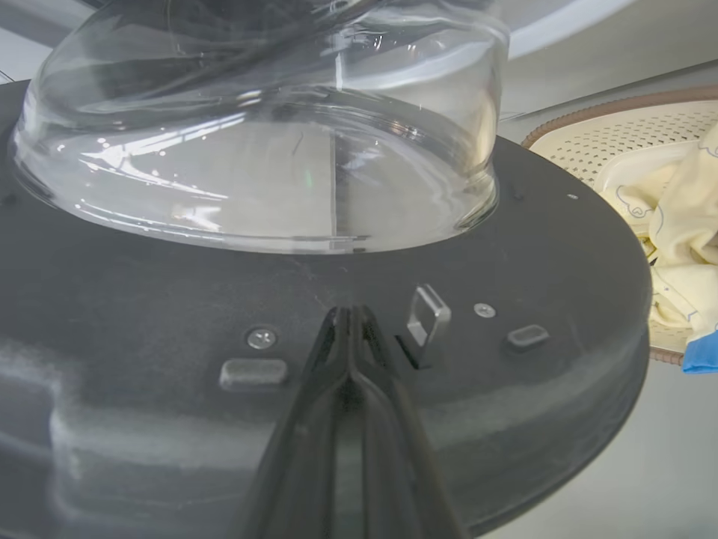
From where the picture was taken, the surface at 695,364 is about 296 mm away.
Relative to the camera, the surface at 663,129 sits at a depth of 386 mm.
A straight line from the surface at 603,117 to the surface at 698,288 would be 203 mm long.
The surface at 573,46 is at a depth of 345 mm.
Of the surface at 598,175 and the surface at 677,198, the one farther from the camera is the surface at 598,175.
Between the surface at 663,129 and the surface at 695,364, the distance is 247 mm.
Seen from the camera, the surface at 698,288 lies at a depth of 325 mm.
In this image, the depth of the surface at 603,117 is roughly 406 mm.
